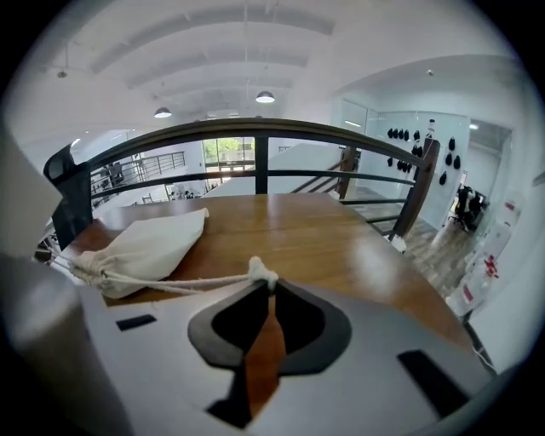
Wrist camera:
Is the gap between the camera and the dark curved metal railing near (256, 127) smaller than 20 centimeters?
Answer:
No
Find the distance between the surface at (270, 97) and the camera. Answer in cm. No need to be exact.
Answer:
I'd estimate 263 centimeters.
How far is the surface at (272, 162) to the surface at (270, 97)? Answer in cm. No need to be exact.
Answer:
Looks like 231 centimeters.
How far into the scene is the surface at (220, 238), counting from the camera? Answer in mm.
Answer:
Its depth is about 239 millimeters.
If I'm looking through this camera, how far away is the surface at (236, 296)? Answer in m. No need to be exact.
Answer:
Its depth is about 0.07 meters.
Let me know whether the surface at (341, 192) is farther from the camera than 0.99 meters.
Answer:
Yes
